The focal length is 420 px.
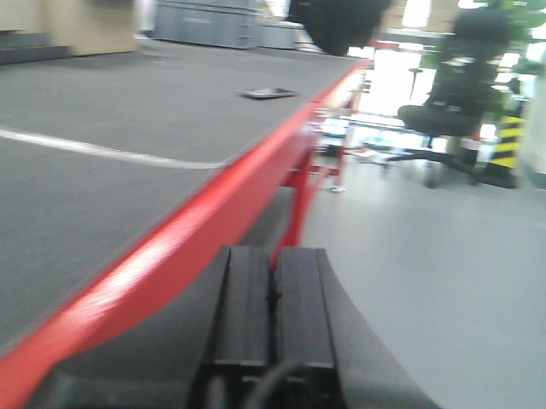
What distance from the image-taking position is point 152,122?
767 millimetres

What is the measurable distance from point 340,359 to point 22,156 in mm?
578

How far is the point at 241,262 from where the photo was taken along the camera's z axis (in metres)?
0.108

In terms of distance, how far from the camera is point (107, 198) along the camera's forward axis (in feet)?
1.468

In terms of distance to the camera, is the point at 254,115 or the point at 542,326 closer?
the point at 254,115

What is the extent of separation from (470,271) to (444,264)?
0.142 meters

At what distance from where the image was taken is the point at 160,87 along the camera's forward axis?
1.403m

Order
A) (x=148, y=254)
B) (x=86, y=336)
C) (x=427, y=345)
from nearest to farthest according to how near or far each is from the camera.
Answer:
(x=86, y=336)
(x=148, y=254)
(x=427, y=345)

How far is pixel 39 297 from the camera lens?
288 millimetres

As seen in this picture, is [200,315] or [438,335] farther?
[438,335]

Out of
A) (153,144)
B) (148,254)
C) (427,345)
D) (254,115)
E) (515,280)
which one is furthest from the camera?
(515,280)

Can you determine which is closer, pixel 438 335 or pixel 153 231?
pixel 153 231

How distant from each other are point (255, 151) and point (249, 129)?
23.3cm

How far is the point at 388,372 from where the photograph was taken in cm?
7.0

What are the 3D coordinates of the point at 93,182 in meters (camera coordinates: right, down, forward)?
(-0.197, -0.001, 0.491)

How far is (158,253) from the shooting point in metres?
0.362

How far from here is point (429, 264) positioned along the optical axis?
8.144 feet

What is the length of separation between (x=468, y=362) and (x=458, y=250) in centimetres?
106.3

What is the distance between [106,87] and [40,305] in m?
0.763

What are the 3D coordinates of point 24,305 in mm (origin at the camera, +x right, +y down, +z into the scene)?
(-157, 80, 278)

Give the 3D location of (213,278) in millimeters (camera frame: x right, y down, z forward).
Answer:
(-12, 23, 101)

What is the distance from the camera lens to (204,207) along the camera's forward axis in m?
0.471
